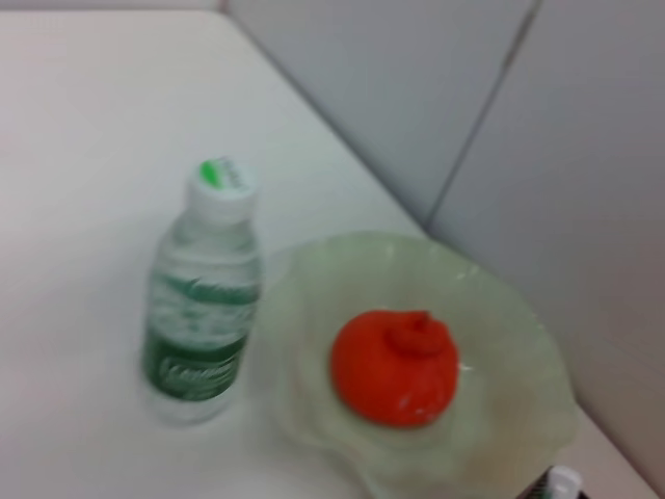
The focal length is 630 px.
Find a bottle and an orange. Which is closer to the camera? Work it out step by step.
Bottle: at (200, 292), depth ≈ 31.6 cm
Orange: at (395, 368), depth ≈ 40.4 cm
Comparison: 31.6 < 40.4
Closer to the camera: bottle
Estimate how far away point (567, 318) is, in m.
0.497
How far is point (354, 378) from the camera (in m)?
0.411
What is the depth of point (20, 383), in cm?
38.1
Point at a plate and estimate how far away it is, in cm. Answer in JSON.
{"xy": [520, 344], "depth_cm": 46.2}
